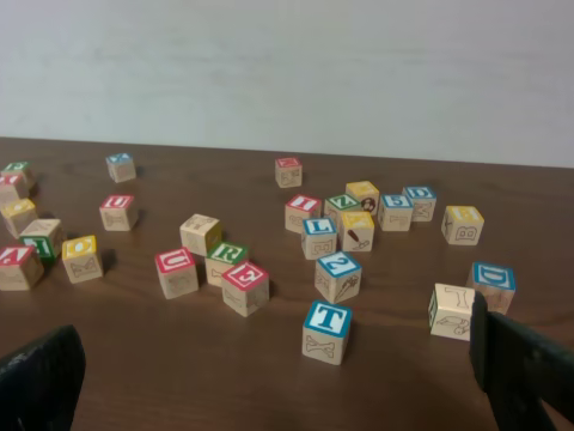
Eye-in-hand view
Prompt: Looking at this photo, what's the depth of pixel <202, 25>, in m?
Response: 0.548 meters or so.

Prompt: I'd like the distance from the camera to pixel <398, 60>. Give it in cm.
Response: 53.8 centimeters, roughly.

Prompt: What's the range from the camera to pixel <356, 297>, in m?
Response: I'd say 0.349 meters.

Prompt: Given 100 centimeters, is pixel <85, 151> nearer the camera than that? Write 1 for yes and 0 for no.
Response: 1

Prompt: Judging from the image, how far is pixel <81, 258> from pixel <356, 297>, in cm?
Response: I get 25.3 centimeters.

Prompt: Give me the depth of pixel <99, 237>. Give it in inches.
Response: Around 16.6 inches.

